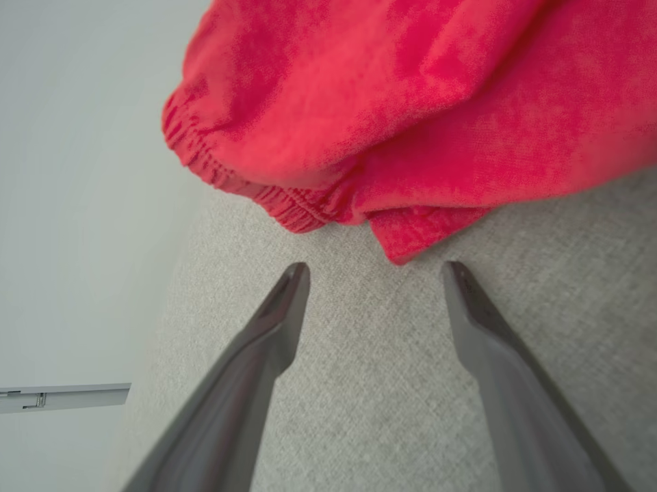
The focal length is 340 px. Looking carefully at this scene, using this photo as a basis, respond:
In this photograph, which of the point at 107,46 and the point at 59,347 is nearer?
the point at 107,46

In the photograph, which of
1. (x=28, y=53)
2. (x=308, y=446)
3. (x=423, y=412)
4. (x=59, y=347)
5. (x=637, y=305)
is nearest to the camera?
(x=637, y=305)

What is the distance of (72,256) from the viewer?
57.8 centimetres

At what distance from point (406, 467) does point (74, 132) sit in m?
0.576

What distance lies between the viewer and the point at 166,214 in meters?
0.608

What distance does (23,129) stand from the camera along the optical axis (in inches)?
17.81

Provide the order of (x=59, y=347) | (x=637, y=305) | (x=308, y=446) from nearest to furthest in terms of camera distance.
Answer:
(x=637, y=305) < (x=308, y=446) < (x=59, y=347)

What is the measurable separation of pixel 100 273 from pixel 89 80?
321 mm

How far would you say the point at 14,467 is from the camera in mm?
762

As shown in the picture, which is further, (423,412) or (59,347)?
(59,347)

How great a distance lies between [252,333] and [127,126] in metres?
0.536

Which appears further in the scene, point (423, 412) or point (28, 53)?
point (28, 53)

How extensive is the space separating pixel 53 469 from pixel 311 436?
107.1 centimetres

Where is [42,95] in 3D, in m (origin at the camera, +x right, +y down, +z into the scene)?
(-0.357, -0.189, 0.440)

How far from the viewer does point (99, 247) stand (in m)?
0.589

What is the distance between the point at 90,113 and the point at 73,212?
0.522 feet

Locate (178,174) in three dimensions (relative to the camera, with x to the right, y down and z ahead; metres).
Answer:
(-0.241, -0.116, 0.572)

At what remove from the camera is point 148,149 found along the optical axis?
53.1cm

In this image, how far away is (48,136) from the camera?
1.538 ft

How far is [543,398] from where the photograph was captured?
5.8 centimetres

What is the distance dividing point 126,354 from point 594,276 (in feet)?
2.840

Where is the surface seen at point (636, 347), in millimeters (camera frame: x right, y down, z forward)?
(59, 20, 58)

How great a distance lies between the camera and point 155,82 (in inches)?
19.02
